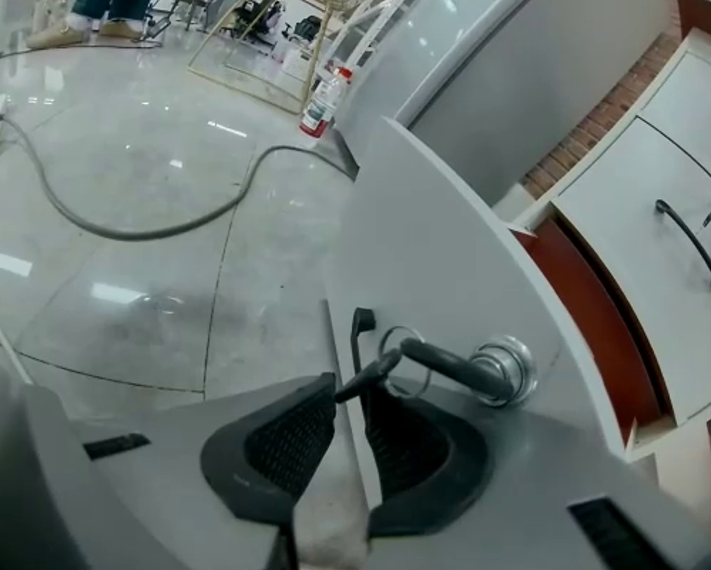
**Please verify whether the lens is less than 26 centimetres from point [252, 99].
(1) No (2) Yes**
1

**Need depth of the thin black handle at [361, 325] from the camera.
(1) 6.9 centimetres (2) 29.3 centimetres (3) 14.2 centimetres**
3

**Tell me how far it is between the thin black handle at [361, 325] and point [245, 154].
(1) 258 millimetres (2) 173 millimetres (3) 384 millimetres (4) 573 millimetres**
3

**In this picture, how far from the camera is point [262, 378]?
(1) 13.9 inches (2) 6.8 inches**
2

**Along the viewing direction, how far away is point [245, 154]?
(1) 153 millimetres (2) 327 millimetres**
2

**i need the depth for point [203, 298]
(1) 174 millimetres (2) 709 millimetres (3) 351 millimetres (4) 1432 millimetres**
1

